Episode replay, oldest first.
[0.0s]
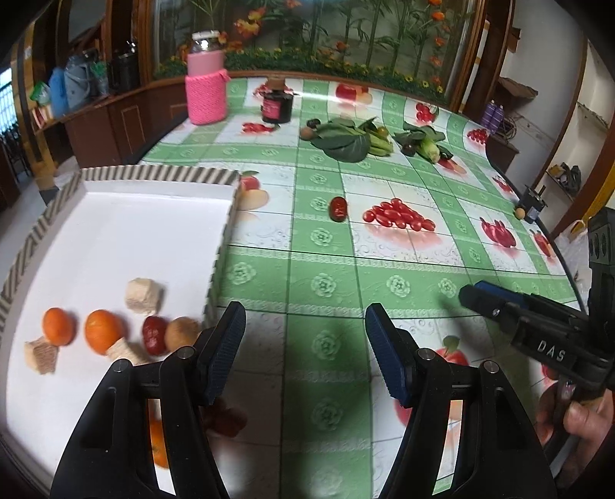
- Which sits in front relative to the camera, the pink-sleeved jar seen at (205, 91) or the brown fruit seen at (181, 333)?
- The brown fruit
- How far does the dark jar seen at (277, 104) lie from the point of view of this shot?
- 366 mm
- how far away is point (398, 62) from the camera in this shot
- 950 mm
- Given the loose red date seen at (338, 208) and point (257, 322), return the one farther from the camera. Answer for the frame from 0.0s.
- The loose red date seen at (338, 208)
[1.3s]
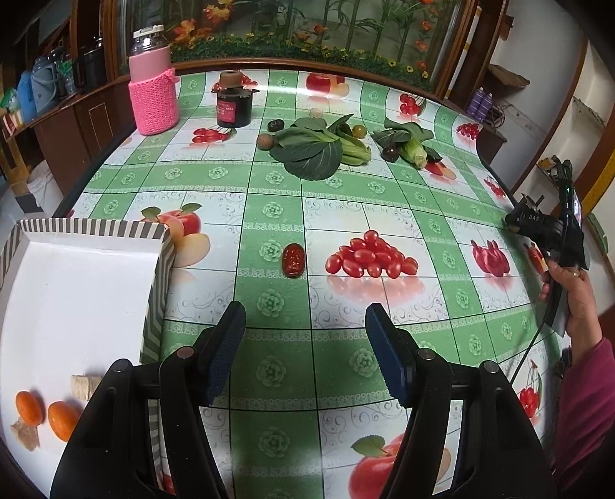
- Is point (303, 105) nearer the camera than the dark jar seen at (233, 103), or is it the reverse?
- The dark jar seen at (233, 103)
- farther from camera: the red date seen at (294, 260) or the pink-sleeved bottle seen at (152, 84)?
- The pink-sleeved bottle
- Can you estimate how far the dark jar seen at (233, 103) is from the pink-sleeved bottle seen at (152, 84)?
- 135 mm
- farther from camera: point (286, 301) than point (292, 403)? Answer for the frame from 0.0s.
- Yes
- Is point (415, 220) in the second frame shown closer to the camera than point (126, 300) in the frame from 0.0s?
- No
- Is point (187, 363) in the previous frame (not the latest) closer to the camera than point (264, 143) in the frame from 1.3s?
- Yes
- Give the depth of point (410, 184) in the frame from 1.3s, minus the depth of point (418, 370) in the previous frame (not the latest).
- 239 mm
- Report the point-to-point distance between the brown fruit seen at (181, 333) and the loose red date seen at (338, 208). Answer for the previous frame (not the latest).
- 178 mm
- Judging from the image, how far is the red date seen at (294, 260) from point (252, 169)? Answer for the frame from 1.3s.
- 141 mm
